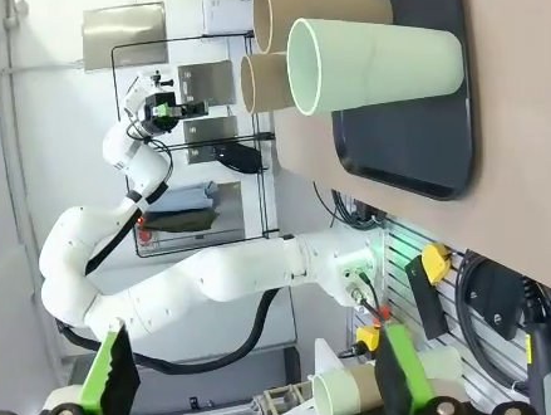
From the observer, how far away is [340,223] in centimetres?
102.4

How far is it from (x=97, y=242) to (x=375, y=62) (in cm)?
82.7

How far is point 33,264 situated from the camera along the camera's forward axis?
3.86 metres

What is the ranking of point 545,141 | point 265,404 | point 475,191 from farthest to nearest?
point 265,404 > point 475,191 > point 545,141

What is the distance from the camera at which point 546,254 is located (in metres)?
0.34

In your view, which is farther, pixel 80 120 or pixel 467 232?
pixel 80 120

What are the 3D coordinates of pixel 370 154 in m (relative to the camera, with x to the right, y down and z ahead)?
(0.134, -0.075, 0.628)

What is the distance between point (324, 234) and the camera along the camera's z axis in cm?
99.8

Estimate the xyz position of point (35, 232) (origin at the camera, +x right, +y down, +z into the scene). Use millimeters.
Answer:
(-2268, 233, 3909)

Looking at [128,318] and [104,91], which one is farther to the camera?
[104,91]

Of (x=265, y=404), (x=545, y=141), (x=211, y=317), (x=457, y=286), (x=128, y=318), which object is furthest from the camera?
(x=211, y=317)

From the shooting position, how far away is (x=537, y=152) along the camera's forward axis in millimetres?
334

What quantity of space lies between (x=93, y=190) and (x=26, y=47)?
1.53 metres

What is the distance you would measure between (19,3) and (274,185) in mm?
3113

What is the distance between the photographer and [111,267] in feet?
13.55

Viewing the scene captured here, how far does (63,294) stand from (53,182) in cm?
347.0

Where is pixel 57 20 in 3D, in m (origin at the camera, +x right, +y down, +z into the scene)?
(-2.032, -1.764, 3.696)

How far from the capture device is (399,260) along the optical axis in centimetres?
87.6

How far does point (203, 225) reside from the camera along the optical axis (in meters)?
4.07

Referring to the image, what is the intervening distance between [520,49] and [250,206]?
410.8cm

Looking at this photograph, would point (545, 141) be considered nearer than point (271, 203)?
Yes

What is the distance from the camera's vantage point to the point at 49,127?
381.6 centimetres

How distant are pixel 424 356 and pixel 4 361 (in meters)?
3.44
